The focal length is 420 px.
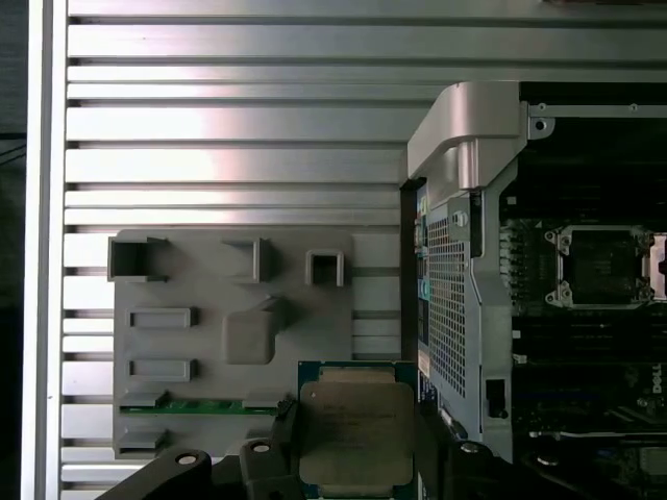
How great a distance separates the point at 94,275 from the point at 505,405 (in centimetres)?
36.1

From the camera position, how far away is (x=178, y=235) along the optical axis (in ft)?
1.25

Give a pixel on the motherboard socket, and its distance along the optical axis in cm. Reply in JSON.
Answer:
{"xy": [606, 265], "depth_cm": 36.5}

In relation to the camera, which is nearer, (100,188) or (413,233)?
(413,233)

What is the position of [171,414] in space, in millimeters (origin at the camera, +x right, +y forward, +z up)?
(-138, 353, -138)

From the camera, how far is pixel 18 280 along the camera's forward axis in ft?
3.95

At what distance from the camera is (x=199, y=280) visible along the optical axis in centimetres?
37.8

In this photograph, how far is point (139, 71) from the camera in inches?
15.35

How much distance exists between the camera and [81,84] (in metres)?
0.39

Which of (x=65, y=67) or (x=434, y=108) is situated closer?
(x=434, y=108)

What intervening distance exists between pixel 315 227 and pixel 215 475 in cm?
29.4

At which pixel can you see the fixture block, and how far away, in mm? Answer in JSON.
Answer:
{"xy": [230, 333], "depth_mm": 239}

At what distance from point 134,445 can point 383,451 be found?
11.30 inches

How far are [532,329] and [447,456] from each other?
0.29m

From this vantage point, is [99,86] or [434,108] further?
[99,86]

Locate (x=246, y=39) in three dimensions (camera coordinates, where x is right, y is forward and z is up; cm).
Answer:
(-8.1, 39.1, 20.5)

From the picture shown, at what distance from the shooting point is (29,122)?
38.7cm

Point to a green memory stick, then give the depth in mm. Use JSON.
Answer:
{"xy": [198, 406], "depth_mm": 361}

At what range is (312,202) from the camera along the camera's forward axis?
387 mm

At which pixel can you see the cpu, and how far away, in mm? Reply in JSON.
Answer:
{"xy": [355, 432], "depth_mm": 153}

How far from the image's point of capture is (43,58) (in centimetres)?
38.9
